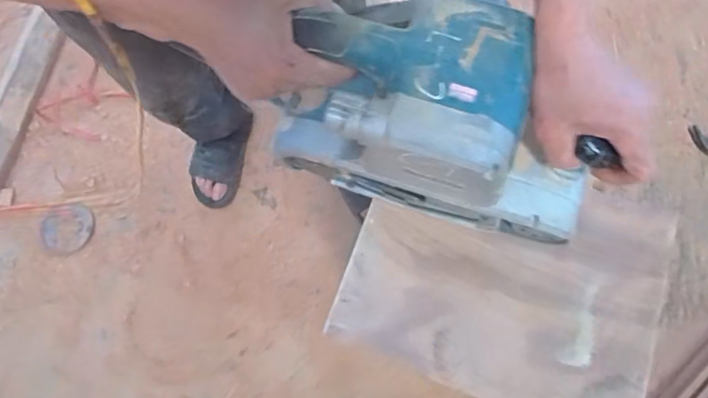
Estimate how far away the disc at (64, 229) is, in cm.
109.2
